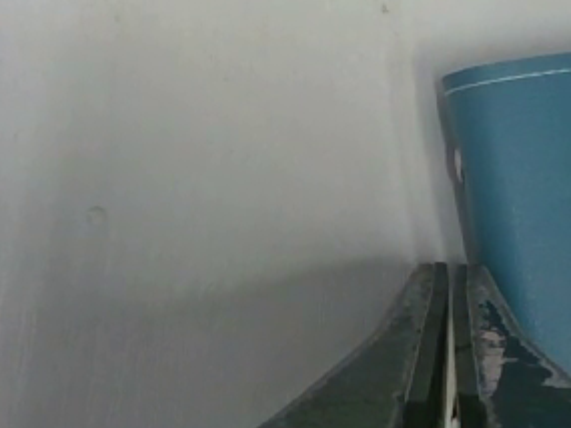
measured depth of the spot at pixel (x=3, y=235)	5.1 in
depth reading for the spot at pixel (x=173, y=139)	5.5 in
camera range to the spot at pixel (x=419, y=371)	3.8 in
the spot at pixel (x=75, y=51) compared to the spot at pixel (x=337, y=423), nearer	the spot at pixel (x=337, y=423)
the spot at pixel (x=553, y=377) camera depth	3.6 in
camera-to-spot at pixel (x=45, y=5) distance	5.3 in
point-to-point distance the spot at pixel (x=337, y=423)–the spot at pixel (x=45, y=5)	3.2 in
